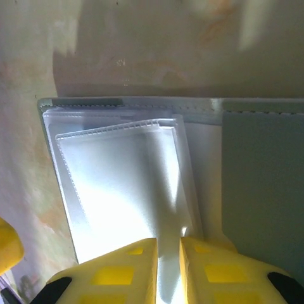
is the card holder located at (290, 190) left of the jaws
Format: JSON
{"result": false}
